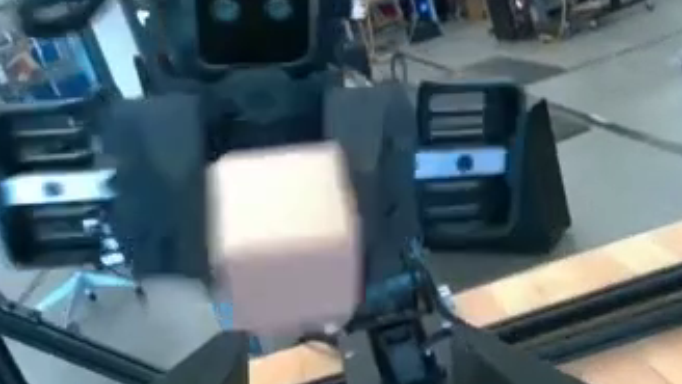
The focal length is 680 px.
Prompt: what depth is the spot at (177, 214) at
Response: 19.8 cm

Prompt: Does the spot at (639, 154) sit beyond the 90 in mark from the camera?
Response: Yes

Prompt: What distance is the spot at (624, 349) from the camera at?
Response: 61.1 cm

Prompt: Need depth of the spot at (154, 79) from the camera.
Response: 23.1 cm

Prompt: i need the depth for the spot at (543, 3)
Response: 555.3 cm

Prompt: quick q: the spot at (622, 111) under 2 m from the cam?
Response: No

